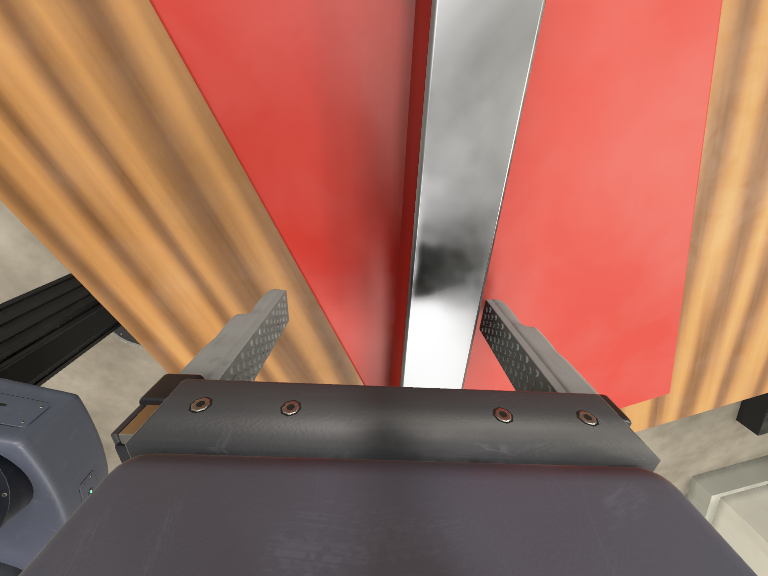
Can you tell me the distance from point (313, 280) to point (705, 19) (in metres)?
0.213

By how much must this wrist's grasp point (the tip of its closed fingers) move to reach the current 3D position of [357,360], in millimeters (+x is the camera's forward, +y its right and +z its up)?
(25, -19, -35)

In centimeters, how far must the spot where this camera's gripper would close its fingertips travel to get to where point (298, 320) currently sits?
17.5

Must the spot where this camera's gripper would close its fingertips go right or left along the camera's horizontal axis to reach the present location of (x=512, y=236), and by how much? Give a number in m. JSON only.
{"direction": "right", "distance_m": 0.070}

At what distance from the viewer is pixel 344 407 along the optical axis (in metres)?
0.068

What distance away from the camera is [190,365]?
97 mm

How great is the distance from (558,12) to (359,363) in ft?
0.654

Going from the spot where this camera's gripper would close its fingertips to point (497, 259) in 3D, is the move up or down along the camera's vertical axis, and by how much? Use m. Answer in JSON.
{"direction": "up", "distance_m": 0.029}

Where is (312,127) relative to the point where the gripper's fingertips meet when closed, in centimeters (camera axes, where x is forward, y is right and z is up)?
(-3.5, -3.3, 8.5)

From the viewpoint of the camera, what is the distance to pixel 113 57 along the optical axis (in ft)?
0.666

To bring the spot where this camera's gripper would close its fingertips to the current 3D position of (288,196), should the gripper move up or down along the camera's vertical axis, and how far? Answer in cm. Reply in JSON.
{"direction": "up", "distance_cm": 5.8}

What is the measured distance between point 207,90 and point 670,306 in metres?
0.289

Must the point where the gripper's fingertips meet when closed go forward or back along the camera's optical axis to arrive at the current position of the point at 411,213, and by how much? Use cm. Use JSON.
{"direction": "back", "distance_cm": 4.4}

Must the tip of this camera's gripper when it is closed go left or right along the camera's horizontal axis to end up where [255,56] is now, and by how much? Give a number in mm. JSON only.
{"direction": "left", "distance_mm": 53}

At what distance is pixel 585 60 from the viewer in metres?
0.125

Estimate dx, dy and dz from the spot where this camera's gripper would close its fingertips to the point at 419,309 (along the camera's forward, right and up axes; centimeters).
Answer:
(-3.1, 1.5, 0.3)

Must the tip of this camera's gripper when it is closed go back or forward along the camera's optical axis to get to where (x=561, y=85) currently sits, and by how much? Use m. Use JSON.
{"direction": "back", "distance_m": 0.035}

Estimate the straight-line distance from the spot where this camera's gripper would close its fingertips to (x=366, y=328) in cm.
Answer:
2.3

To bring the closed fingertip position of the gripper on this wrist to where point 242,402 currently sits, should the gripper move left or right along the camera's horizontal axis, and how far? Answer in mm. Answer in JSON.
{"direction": "left", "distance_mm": 35}

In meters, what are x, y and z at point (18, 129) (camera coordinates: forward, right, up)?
(0.217, -0.278, 0.121)
